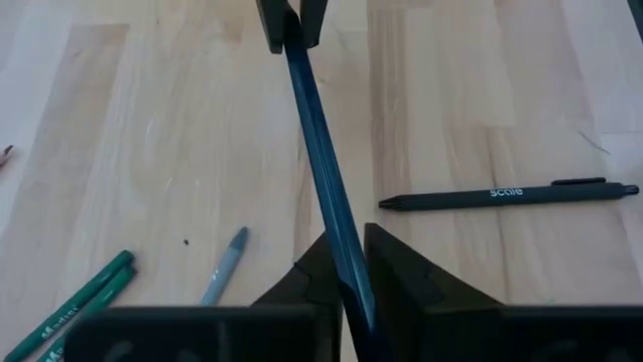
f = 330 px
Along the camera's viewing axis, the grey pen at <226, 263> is 189 millimeters out.
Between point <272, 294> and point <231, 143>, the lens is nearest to point <272, 294>.
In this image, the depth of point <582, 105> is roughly 210 millimeters.
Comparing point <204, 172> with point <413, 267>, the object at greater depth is point <204, 172>.
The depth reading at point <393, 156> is 207 millimeters.
